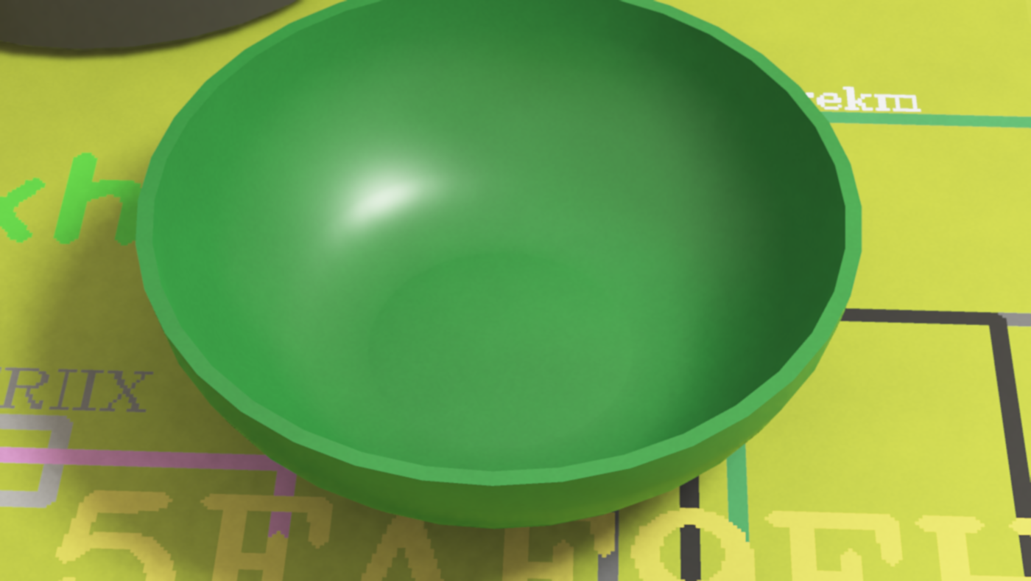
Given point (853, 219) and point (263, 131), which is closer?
point (853, 219)

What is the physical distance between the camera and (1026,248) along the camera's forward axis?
472 millimetres

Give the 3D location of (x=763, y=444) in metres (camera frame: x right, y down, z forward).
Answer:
(0.047, 0.029, 0.436)

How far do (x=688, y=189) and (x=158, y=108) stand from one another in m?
0.121

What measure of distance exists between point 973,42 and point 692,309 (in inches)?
4.39

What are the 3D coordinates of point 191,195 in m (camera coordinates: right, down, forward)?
(-0.062, -0.018, 0.437)

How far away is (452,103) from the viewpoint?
18.62 inches

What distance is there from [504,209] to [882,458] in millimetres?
94

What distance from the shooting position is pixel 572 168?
1.550ft

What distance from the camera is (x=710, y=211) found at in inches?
18.04

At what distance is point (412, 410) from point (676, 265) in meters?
0.063

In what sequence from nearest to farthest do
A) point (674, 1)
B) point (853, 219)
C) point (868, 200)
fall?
point (853, 219)
point (868, 200)
point (674, 1)

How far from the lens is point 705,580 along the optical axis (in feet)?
1.358

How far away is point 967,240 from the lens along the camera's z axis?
0.474 meters

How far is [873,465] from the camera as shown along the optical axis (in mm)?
432

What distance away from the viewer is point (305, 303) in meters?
0.452

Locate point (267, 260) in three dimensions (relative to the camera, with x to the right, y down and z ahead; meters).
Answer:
(-0.048, -0.006, 0.451)

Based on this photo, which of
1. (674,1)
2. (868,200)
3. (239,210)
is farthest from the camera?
(674,1)

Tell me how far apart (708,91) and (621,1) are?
2.5 cm

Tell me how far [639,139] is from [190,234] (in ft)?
0.311

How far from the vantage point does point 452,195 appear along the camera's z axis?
0.472 m
